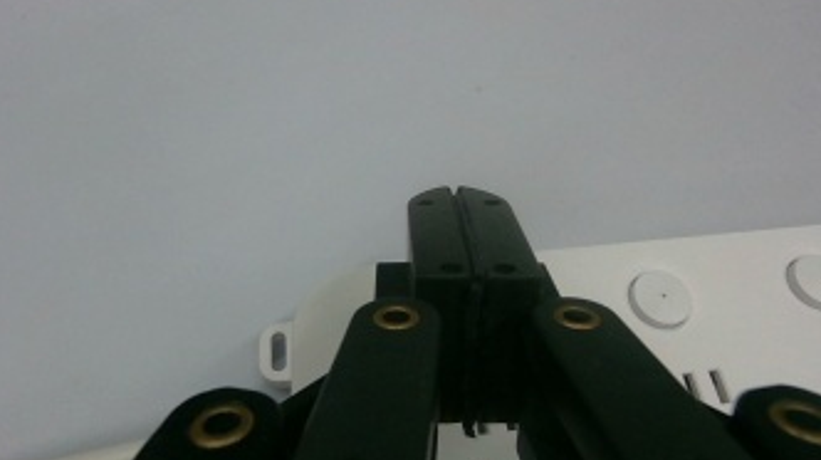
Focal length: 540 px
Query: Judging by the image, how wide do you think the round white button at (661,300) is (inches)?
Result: 0.6 in
